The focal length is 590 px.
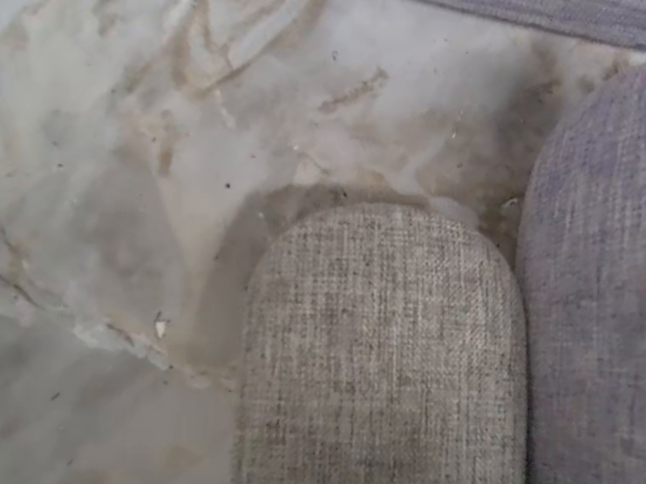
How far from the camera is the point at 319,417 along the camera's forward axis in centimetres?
10.4

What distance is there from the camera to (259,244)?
0.14m

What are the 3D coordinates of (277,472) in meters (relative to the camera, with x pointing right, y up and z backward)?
(-0.008, -0.039, -0.103)

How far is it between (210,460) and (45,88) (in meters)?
0.09

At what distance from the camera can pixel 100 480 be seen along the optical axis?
0.14m

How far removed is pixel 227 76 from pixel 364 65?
32 mm

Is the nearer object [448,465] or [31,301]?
[448,465]

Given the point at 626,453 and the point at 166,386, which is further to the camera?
the point at 166,386

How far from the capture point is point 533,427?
10.9 cm

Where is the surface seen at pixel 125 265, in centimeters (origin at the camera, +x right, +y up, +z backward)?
(-4.4, -0.7, -14.3)

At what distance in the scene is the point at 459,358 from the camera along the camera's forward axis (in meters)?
0.11

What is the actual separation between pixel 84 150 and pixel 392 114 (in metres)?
0.07

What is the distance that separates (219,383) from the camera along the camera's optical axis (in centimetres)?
13.8

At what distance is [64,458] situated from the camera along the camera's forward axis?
13.7 centimetres

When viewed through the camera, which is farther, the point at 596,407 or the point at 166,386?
the point at 166,386

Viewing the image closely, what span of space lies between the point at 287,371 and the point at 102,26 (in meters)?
0.09

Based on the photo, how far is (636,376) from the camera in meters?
0.09

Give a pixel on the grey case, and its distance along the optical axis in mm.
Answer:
(373,480), 101 mm
